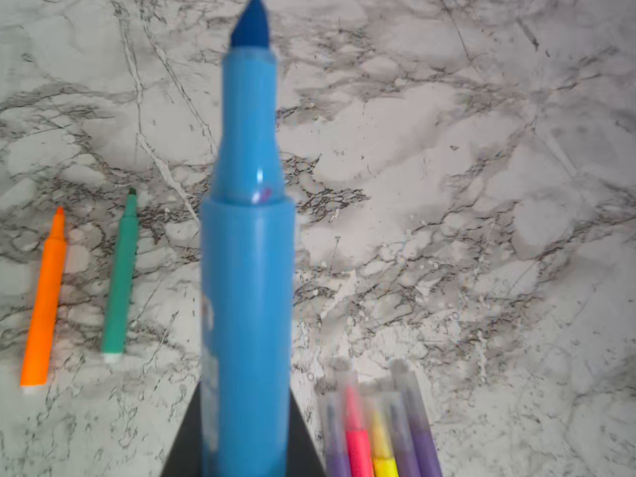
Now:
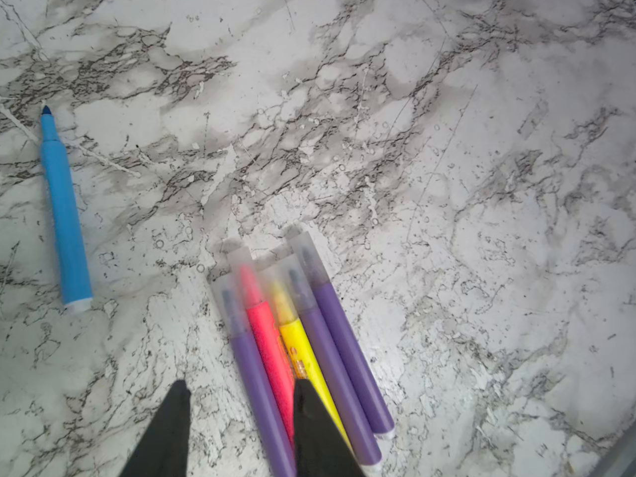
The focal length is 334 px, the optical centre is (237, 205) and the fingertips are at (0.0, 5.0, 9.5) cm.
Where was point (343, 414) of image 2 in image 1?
out of view
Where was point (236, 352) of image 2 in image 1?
[331, 469]
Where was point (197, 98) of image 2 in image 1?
[331, 222]
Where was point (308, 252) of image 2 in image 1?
[412, 392]
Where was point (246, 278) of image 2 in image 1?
[350, 400]
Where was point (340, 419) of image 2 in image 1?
out of view
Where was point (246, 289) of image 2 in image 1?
[349, 411]
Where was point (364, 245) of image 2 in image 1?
[468, 401]
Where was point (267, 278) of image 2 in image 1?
[370, 406]
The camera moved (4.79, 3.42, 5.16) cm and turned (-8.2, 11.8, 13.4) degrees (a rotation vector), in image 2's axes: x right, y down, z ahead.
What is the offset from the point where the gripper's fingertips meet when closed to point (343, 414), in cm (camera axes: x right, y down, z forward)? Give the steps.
Match in image 1: out of view, so can't triangulate
Depth by eye ≈ 20.7 cm
Right of the camera ≈ 6.5 cm
Down from the camera ≈ 12.1 cm
From the fingertips = (right, down, depth) − fingertips = (6.5, 12.1, 20.7) − (0.0, 5.0, 9.5) = (6.5, 7.1, 11.2) cm
Between the fingers? no
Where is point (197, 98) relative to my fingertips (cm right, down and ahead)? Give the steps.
Match in image 1: (331, 222)
Lens distortion: small, but non-square pixels can throw off triangulation
Depth by eye ≈ 24.8 cm
Right of the camera ≈ -3.0 cm
Down from the camera ≈ -7.4 cm
From the fingertips = (right, down, depth) − fingertips = (-3.0, -7.4, 24.8) − (0.0, 5.0, 9.5) = (-3.0, -12.4, 15.3) cm
Between the fingers? no
